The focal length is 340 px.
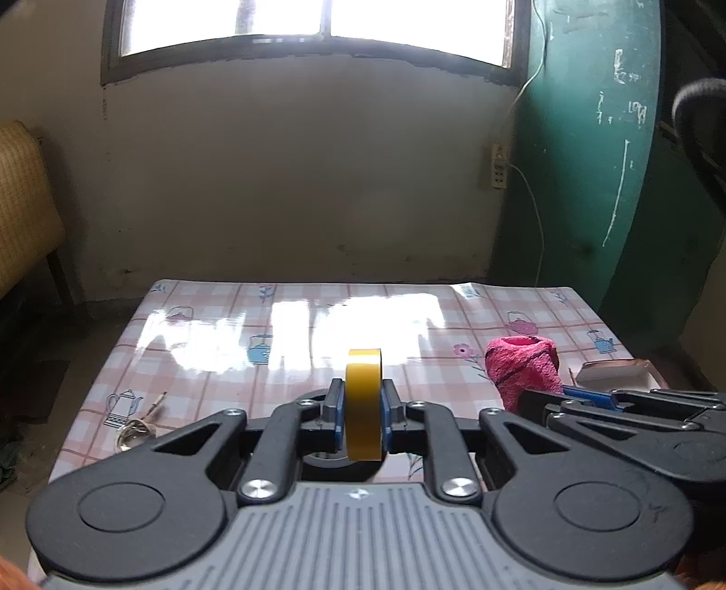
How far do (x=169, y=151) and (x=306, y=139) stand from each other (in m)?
0.428

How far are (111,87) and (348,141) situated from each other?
31.27 inches

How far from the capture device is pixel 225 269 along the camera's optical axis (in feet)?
3.622

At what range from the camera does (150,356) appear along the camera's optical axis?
16.07 inches

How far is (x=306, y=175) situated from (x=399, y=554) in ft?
3.489

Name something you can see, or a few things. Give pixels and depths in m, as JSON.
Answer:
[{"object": "yellow tape roll", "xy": [363, 402], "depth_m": 0.134}, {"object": "checked table", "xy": [217, 346], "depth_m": 0.444}]

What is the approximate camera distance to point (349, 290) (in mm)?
585

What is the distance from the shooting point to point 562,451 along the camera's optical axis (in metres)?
0.069

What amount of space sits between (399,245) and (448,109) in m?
0.514

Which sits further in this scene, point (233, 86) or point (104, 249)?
point (104, 249)

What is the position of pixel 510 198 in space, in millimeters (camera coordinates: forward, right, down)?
(1139, 541, -361)

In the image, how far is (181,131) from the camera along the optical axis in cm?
83.0

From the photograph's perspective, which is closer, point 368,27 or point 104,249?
point 368,27

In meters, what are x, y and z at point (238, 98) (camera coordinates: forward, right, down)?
(0.828, -0.360, -0.577)

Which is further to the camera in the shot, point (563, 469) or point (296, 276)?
point (296, 276)

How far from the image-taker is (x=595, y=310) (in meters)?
0.773

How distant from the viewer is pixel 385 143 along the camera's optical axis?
1.002m

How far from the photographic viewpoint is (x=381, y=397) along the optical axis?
133mm
